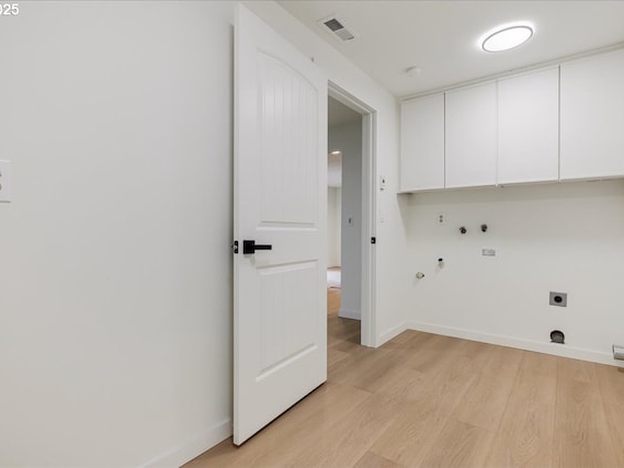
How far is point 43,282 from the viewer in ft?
3.37

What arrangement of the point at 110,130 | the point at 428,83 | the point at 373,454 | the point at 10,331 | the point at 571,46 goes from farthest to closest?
the point at 428,83 → the point at 571,46 → the point at 373,454 → the point at 110,130 → the point at 10,331

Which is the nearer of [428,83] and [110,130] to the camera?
[110,130]

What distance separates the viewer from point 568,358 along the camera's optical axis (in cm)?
251

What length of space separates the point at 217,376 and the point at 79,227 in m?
0.92

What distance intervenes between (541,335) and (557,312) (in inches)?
9.5

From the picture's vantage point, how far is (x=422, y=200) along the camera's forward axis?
10.8 feet

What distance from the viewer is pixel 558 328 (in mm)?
2582

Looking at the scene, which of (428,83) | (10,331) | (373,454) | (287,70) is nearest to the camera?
(10,331)

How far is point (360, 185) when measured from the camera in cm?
395

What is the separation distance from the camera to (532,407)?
71.9 inches

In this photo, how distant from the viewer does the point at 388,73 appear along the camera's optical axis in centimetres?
269

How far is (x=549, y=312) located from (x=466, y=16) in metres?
2.38

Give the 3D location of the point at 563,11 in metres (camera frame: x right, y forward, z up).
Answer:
(1.51, 1.86, 1.34)

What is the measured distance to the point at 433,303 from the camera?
3.21 m

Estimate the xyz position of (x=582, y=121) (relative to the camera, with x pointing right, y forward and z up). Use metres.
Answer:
(2.03, 2.31, 0.85)

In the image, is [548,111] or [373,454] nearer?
[373,454]

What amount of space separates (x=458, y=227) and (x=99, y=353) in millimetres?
2977

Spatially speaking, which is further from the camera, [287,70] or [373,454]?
[287,70]

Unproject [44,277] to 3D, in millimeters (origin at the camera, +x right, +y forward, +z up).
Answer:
(-859, 1031, -141)

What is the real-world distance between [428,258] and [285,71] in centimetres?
231

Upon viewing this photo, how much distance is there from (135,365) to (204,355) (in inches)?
12.4

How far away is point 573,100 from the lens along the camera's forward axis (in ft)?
7.69
